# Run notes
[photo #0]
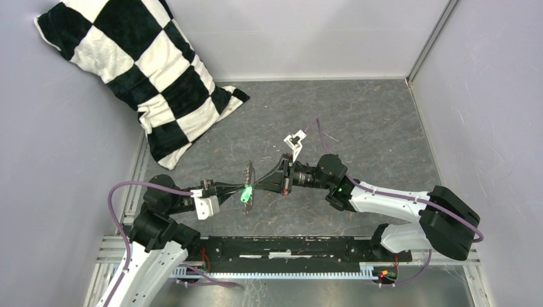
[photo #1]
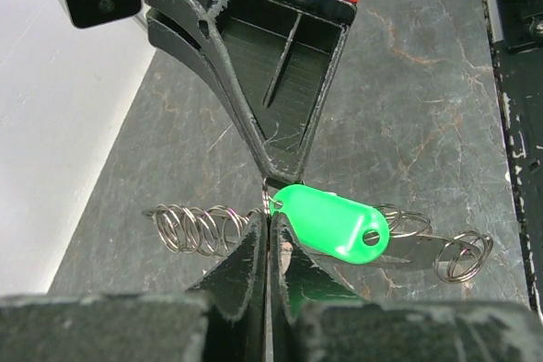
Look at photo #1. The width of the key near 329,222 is two centimetres.
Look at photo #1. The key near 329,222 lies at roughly fourteen centimetres from the camera.
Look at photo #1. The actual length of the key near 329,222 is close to four centimetres.
